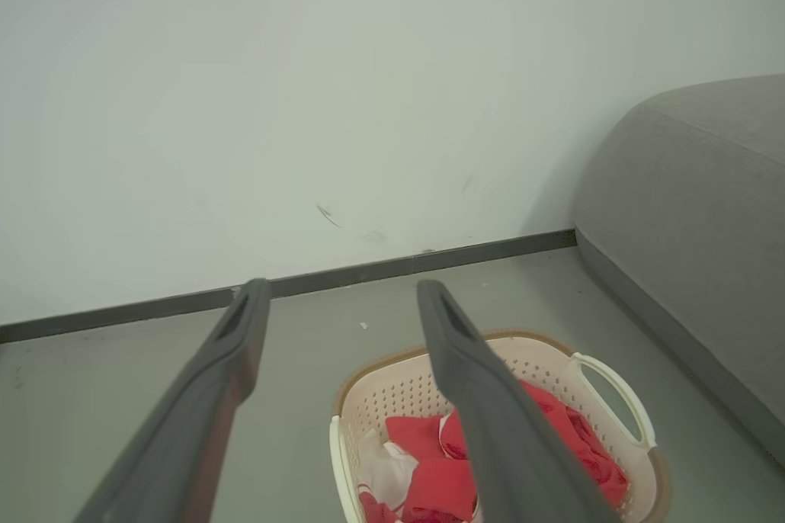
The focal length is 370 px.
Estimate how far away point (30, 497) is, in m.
0.451
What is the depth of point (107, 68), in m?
0.471
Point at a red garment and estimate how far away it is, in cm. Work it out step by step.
Pixel: (414, 432)
Endpoints: (390, 440), (438, 435)
Span in pixels = sqrt((438 - 390)**2 + (440 - 435)**2) = 48 px
Real span ~ 5.6 cm
Depth = focal length * real span / span in pixels = 370 * 5.6 / 48 = 43.2 cm
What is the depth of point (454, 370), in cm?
8.3
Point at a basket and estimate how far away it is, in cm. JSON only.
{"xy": [390, 390], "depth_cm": 44.4}
